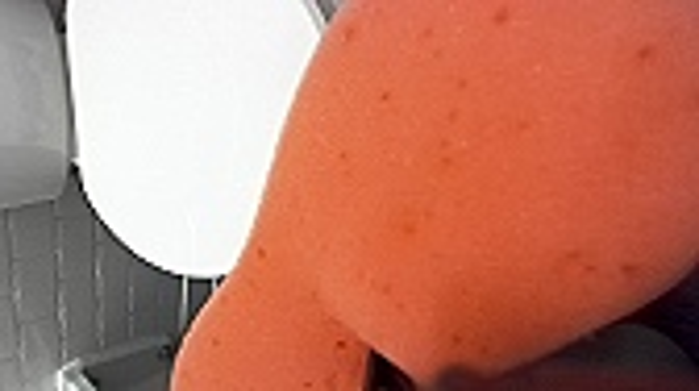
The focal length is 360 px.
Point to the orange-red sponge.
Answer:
(488, 189)

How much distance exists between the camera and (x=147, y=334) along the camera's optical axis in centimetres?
107.2

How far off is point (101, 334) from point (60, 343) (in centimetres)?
9.4

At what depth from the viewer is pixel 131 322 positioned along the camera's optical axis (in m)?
1.02

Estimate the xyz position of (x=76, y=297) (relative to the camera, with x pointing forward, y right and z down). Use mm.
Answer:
(878, -639, 240)

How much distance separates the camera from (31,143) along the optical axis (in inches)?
22.08

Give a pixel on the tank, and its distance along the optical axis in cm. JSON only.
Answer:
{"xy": [31, 106], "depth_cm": 54.7}

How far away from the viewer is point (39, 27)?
21.16 inches

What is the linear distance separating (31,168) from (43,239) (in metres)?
0.29

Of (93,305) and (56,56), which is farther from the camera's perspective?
(93,305)

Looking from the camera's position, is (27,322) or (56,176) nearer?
(56,176)

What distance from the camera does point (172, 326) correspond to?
113.3cm

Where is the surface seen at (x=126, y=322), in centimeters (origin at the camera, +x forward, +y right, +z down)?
(100.7, -59.3, 34.5)

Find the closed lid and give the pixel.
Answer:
(189,126)

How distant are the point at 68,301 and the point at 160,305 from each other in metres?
0.25

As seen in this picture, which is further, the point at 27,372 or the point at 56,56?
the point at 27,372

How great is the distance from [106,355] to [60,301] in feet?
0.70

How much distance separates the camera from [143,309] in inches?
40.81

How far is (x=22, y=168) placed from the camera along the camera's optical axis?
568mm

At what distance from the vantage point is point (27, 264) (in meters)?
0.77
